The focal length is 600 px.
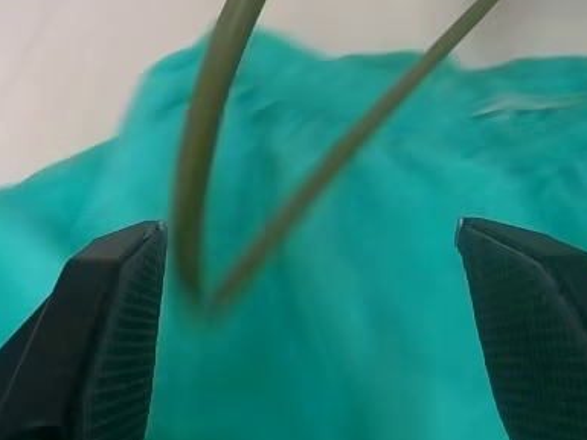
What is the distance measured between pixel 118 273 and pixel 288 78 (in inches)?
6.66

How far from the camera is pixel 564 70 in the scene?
0.799ft

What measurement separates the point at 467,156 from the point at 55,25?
0.772 ft

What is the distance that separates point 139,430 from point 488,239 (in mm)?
58

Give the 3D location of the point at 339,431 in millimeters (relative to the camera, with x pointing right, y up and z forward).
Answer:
(11, -54, 156)

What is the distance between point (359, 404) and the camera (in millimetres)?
156

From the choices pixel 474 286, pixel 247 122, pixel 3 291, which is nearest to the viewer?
pixel 474 286

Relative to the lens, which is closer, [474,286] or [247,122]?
[474,286]

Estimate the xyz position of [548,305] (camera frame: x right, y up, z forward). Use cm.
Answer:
(3.1, -1.0, 7.5)

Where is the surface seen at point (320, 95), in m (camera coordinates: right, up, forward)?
(0.010, 0.048, 0.228)

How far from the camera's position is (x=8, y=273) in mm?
176

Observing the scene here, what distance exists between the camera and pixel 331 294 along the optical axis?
170 millimetres

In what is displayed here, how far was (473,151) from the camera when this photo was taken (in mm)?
211

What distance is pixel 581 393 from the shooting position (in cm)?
6.9

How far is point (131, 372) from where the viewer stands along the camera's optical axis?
0.257ft

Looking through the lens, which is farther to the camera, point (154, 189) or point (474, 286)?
point (154, 189)

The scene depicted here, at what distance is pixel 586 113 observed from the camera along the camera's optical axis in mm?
228

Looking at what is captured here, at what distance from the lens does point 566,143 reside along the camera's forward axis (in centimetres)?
22.2

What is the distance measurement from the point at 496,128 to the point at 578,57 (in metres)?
0.05

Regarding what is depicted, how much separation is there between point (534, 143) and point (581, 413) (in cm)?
17.3

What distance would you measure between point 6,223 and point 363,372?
118 mm

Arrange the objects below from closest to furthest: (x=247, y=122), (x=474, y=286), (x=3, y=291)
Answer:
(x=474, y=286), (x=3, y=291), (x=247, y=122)
